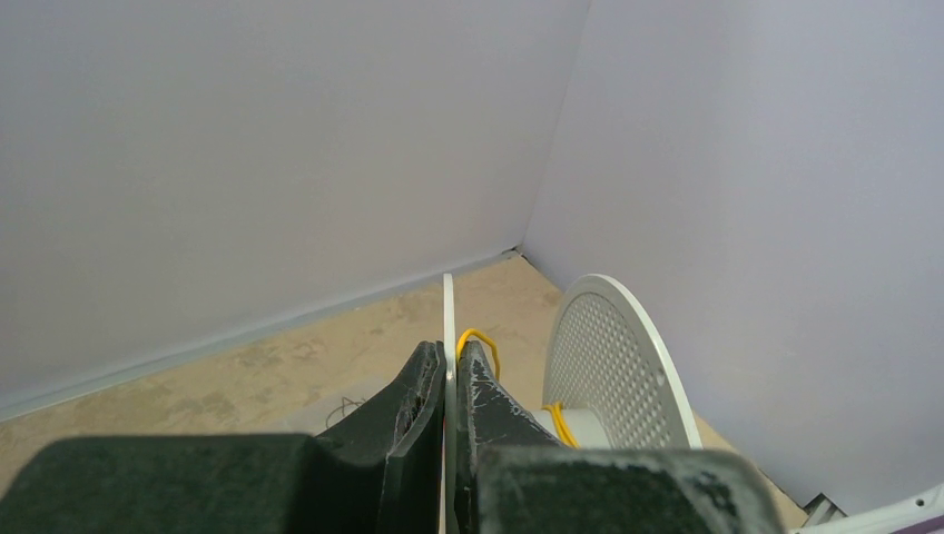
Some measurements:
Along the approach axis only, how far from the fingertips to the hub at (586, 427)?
0.3 inches
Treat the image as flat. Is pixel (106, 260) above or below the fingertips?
above
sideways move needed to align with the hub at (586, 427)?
right by 2.1 inches
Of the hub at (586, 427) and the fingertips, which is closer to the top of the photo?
the fingertips
